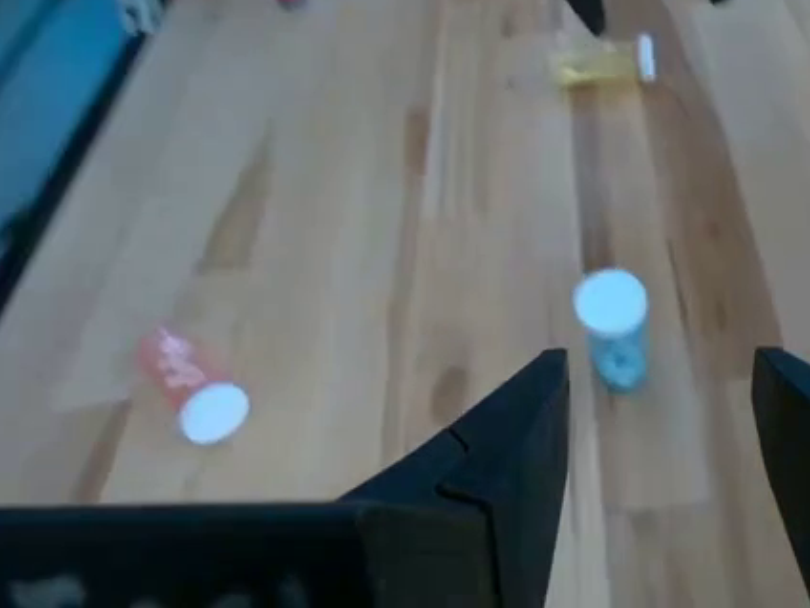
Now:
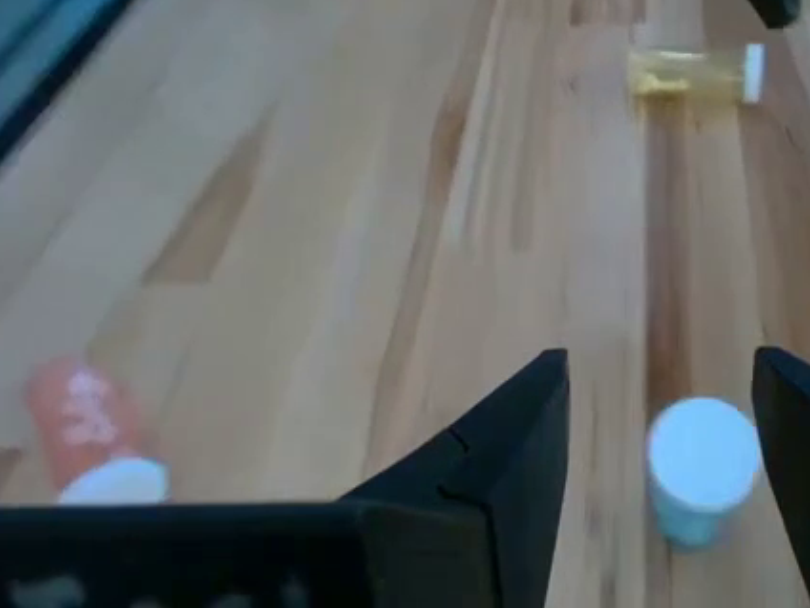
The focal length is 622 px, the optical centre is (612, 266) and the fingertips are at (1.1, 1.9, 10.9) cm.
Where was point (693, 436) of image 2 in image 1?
[607, 291]
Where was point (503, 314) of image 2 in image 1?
[477, 264]
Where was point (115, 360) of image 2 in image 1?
[189, 328]
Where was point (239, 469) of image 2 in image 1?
[295, 406]
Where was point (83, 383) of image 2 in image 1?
[172, 344]
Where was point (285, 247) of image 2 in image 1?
[303, 234]
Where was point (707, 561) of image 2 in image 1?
[639, 401]
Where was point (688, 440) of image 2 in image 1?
[604, 296]
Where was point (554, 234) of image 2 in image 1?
[509, 199]
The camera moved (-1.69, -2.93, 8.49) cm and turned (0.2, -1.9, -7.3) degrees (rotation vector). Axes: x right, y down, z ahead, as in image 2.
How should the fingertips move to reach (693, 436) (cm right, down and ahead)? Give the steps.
In image 1: (607, 291)
Lens distortion: small
With the camera's turn undone = (607, 291) rotated by (-0.2, 1.9, 7.3) degrees = (624, 294)
Shift in y = 294 - 436 = -142 px
Pixels from centre = 294 - 266 = 28 px
Depth = (focal length · move down - pixels from centre · move ahead) / shift = (622 · (-2.93) - 28 · 8.49) / (-142) = (-1822.46 - 237.72) / (-142) = -2060.18 / (-142) = 14.5 cm
Right of the camera = (x - centre x) · depth / focal length = (693 - 612) · 14.5 / 622 = 1.9 cm
Down from the camera = (y - centre y) · depth / focal length = (436 - 266) · 14.5 / 622 = 4.0 cm
Offset = (right, down, depth) - fingertips = (1.9, 4.0, 14.5) - (1.1, 1.9, 10.9) = (0.8, 2.1, 3.6) cm
Between the fingers? no
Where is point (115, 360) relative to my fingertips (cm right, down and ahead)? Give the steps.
In image 1: (189, 328)
Lens distortion: small
With the camera's turn undone = (189, 328) rotated by (-0.2, 1.9, 7.3) degrees = (214, 277)
Shift in x = 214 - 115 = 99 px
Pixels from centre = 214 - 612 = -398 px
Depth = (focal length · move right - pixels from centre · move ahead) / shift = (622 · (-1.69) - (-398) · 8.49) / 99 = (-1051.18 - (-3379.02)) / 99 = 2327.84 / 99 = 23.5 cm
Right of the camera ≈ -19.1 cm
Down from the camera ≈ 3.6 cm
Offset = (right, down, depth) - fingertips = (-19.1, 3.6, 23.5) - (1.1, 1.9, 10.9) = (-20.2, 1.7, 12.6) cm
Between the fingers? no
